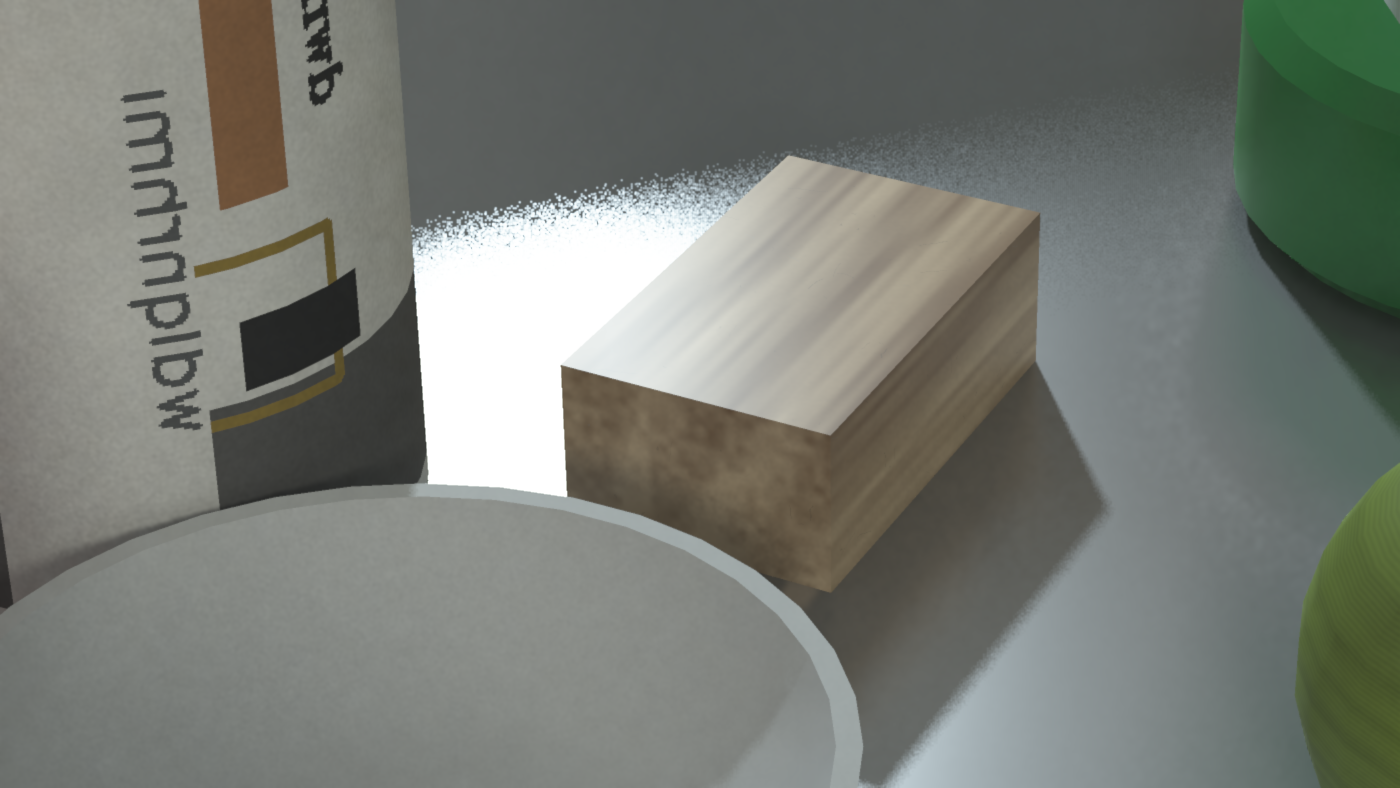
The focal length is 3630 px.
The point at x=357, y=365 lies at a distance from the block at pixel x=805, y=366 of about 5.9 cm.
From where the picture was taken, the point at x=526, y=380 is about 51.4 cm away.
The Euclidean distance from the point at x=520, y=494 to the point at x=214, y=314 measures 4.4 cm.
